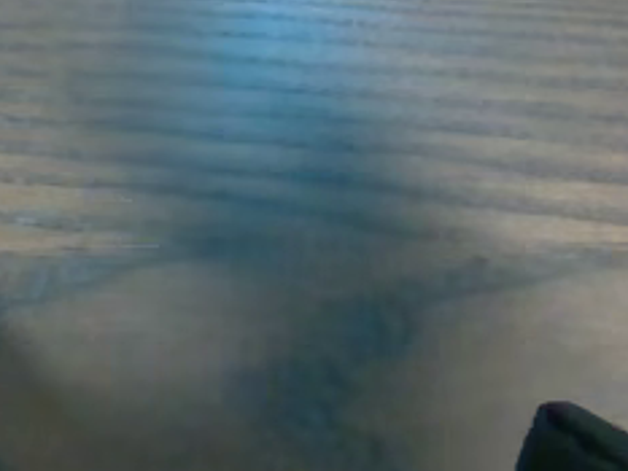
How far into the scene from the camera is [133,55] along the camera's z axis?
20.8 centimetres

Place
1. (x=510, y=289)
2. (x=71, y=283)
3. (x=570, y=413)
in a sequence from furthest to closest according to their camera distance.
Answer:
1. (x=510, y=289)
2. (x=71, y=283)
3. (x=570, y=413)

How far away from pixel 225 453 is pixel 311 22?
0.349ft

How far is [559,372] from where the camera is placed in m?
0.203

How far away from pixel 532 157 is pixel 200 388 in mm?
95

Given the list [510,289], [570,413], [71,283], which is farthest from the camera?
[510,289]

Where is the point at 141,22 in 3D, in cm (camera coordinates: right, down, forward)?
(-4.2, -5.3, 21.2)

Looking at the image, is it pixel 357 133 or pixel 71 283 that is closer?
pixel 71 283

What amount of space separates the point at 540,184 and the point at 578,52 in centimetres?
3.9

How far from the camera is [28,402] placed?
0.579 ft

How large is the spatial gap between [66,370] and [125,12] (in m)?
0.090

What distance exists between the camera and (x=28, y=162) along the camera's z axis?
19.3 cm

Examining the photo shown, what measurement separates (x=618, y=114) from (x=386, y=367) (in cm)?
8.7

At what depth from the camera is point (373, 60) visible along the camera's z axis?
22.1cm

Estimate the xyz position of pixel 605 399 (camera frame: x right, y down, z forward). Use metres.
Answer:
(0.057, 0.033, 0.203)

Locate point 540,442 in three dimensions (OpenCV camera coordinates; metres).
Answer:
(0.023, 0.021, 0.102)

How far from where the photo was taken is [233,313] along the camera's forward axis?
0.631ft

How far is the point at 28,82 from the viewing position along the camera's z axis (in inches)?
7.89

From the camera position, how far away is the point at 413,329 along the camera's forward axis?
0.655 feet

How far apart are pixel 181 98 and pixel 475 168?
0.070 metres

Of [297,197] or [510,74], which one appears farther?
[510,74]

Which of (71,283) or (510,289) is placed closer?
(71,283)

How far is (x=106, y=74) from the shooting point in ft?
0.673
